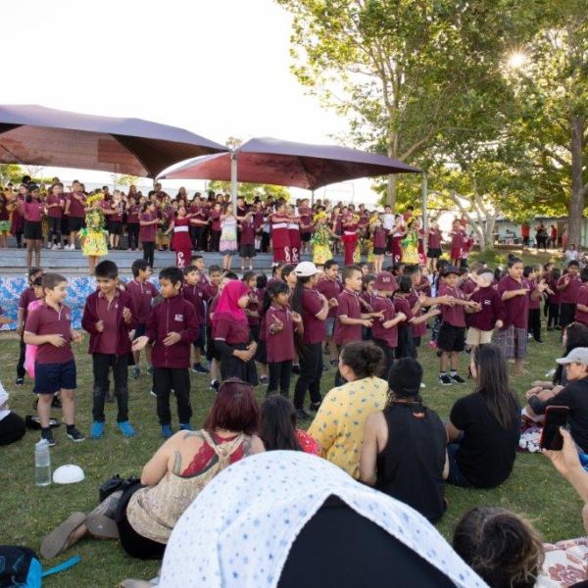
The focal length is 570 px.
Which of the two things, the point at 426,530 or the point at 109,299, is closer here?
the point at 426,530

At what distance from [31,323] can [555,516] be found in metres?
4.86

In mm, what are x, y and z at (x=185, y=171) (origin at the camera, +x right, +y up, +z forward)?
(-3103, 3524, 16203)

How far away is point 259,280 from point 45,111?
5.13 metres

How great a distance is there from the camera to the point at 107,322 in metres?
5.83

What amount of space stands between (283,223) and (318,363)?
869cm

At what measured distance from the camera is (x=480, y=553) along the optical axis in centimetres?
213

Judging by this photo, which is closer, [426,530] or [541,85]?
[426,530]

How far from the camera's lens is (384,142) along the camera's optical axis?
2145cm

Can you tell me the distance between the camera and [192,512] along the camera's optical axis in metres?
1.20

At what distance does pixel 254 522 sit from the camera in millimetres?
1116

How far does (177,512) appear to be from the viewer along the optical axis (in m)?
3.35

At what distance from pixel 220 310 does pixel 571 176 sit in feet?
89.2

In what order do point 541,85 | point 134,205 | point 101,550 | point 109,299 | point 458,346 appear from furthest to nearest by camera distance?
point 541,85 → point 134,205 → point 458,346 → point 109,299 → point 101,550

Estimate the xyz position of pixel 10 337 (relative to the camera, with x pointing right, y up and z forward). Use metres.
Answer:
(-5.28, -0.81, 10.52)

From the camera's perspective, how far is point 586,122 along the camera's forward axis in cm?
2695

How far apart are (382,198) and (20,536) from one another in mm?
36598

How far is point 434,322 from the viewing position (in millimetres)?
11383

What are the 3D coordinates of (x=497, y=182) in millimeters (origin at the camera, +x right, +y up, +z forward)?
(7871, 4306, 21891)

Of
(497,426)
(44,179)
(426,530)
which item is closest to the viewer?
(426,530)

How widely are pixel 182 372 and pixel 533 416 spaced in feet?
12.2

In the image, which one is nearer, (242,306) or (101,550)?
(101,550)

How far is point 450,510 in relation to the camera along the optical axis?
448cm
